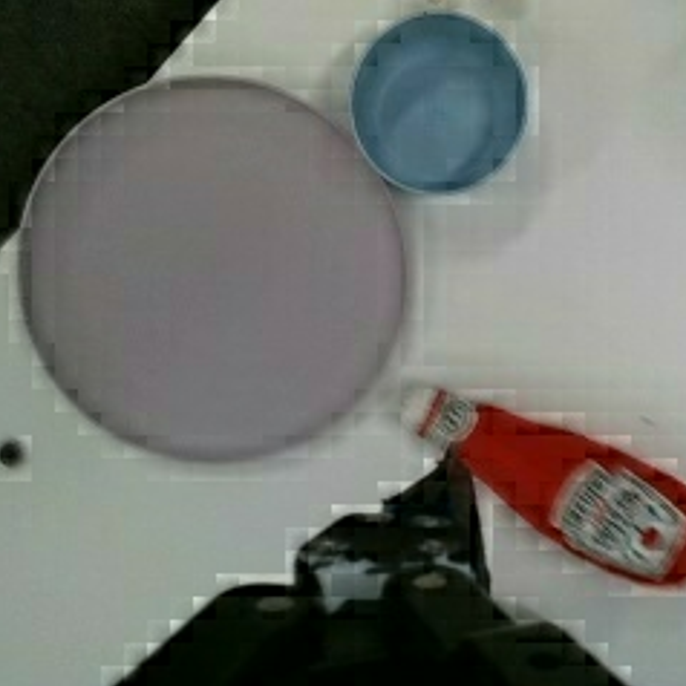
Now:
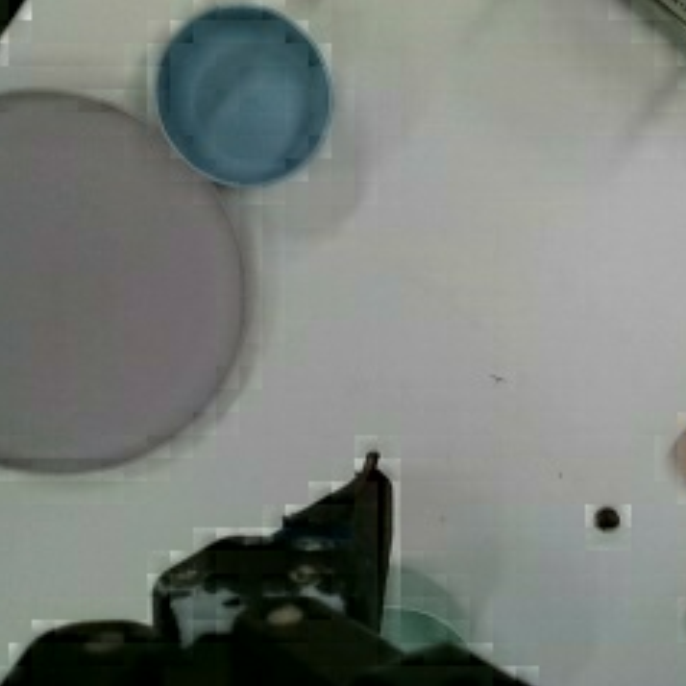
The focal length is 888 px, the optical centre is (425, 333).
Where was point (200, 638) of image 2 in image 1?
on the gripper
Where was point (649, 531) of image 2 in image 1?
hidden
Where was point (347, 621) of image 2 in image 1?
on the gripper
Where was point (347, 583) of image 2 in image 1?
on the gripper
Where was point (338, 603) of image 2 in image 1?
on the gripper
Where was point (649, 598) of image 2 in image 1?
hidden
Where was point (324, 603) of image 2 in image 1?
on the gripper
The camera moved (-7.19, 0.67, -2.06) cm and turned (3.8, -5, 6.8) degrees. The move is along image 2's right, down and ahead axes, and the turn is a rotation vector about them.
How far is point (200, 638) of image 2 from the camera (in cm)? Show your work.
In image 1: it moves with the camera, so can't triangulate
Estimated depth ≈ 10.6 cm
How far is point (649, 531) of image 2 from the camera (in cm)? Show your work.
In image 1: hidden, so can't triangulate
Estimated depth ≈ 59.9 cm
